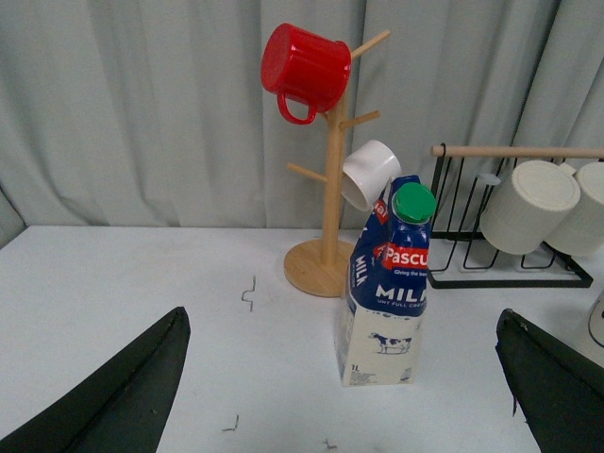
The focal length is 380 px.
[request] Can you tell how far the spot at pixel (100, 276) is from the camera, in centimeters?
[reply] Its depth is about 52.3 cm.
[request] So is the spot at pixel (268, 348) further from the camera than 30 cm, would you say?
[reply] Yes
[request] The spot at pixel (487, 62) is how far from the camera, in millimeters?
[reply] Around 481 mm.
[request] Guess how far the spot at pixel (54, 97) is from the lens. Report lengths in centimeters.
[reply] 49.2 cm or so.
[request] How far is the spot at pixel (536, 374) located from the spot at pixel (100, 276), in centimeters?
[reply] About 55.2 cm apart.
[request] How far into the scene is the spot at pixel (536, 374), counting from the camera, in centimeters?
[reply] Somewhere near 8.4 cm.
